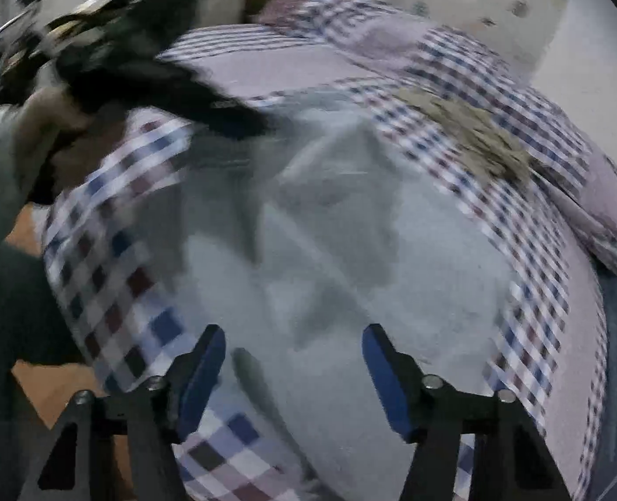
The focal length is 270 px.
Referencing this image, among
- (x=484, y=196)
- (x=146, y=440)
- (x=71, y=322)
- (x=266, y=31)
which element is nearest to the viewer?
(x=146, y=440)

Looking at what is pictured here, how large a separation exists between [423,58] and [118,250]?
0.879m

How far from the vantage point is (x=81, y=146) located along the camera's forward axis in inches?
5.33

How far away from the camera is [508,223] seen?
41.0 centimetres

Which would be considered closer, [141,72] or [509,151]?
[141,72]

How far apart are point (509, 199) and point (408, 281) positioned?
1.438ft

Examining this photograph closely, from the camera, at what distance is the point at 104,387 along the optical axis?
0.179 m

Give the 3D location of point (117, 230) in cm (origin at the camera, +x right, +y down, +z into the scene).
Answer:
(-18.9, -2.1, 22.2)

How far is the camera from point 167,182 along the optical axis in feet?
0.841

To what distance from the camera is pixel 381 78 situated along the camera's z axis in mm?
636

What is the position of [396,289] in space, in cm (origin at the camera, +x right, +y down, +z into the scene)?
(7.7, 3.4, 22.8)

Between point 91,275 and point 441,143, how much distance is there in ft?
2.084

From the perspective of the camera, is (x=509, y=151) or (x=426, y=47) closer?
(x=509, y=151)

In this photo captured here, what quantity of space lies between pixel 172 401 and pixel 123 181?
277mm

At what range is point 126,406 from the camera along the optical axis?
0.188ft

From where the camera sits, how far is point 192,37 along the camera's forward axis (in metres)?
0.568

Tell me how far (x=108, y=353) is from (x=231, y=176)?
203 millimetres

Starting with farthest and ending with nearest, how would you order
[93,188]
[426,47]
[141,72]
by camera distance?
[426,47] > [93,188] > [141,72]

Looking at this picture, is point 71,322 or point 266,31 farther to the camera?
point 266,31

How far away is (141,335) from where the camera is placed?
0.190 meters

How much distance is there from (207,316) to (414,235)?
20.5 cm

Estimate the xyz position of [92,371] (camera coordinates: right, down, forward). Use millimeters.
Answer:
(-213, 120, 186)

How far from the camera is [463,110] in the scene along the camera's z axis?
0.534 m
